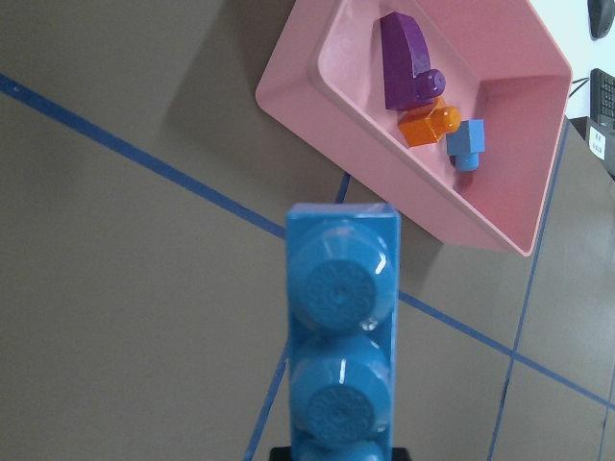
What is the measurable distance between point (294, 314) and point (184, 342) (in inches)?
9.97

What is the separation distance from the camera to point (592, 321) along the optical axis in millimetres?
819

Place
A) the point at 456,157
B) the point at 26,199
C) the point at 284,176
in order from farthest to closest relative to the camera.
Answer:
the point at 456,157
the point at 284,176
the point at 26,199

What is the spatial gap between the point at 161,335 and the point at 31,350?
0.084 meters

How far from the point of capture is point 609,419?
88.3cm

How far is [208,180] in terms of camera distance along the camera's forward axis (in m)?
0.356

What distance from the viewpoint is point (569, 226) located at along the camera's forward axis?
0.754 m

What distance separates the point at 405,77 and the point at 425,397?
0.361 m

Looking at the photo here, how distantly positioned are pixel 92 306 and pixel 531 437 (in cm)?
67.7

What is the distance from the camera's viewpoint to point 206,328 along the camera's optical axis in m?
0.357

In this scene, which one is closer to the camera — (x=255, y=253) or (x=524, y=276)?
(x=255, y=253)

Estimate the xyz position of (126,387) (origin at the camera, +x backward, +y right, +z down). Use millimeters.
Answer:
(-320, -130, 111)

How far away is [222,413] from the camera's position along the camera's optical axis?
0.366m

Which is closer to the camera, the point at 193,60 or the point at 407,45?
the point at 193,60

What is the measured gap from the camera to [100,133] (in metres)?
0.307

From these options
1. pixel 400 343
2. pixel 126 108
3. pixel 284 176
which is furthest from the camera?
pixel 400 343

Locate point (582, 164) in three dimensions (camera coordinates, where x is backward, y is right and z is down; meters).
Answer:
(-0.782, 0.482, -0.120)

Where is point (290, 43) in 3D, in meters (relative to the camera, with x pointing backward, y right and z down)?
(-0.351, -0.014, -0.149)

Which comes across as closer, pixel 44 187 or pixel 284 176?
pixel 44 187

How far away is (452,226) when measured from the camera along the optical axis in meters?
0.463

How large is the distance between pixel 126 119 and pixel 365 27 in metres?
0.266

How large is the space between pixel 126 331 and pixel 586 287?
794mm

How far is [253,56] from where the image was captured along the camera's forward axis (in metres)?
0.377
